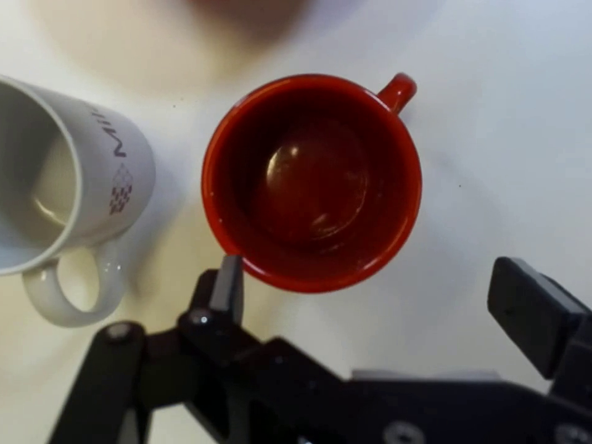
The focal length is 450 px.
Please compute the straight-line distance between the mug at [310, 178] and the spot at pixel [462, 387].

about 0.182 m

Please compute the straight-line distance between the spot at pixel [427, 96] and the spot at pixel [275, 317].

about 0.161 m

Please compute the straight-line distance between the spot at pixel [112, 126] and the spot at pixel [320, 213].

about 0.124 m

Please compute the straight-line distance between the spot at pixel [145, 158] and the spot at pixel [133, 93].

about 0.043 m

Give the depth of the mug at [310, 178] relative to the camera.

about 0.267 m

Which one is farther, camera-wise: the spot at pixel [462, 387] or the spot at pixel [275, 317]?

the spot at pixel [275, 317]

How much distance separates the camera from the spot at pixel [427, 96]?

about 0.264 m

